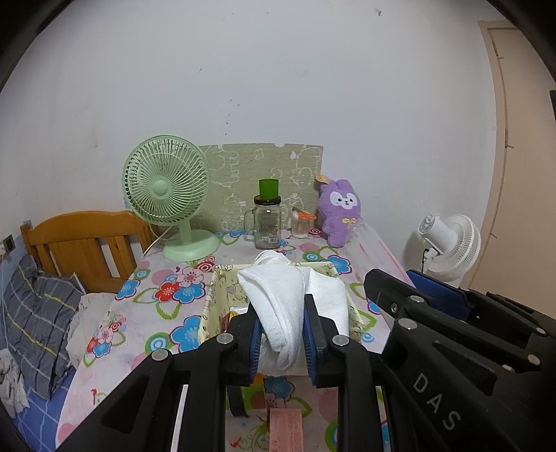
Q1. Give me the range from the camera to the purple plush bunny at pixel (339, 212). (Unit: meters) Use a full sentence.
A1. Looking through the camera, the purple plush bunny at pixel (339, 212) is about 0.604 m away.

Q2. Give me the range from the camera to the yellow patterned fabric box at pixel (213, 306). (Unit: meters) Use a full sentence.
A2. Looking through the camera, the yellow patterned fabric box at pixel (213, 306) is about 0.272 m away.

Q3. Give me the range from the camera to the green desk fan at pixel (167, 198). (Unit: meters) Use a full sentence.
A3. Looking through the camera, the green desk fan at pixel (167, 198) is about 0.411 m away.

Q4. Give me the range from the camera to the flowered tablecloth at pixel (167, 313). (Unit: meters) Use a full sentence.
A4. Looking through the camera, the flowered tablecloth at pixel (167, 313) is about 0.357 m away.

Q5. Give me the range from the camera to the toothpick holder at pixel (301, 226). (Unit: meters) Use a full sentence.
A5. Looking through the camera, the toothpick holder at pixel (301, 226) is about 0.647 m away.

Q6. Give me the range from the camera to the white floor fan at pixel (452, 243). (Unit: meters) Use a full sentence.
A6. Looking through the camera, the white floor fan at pixel (452, 243) is about 0.626 m away.

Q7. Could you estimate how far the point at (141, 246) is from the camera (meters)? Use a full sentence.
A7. The point at (141, 246) appears at a camera distance of 0.640 m.

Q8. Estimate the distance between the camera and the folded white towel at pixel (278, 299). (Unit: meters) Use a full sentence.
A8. The distance from the camera to the folded white towel at pixel (278, 299) comes out to 0.095 m.

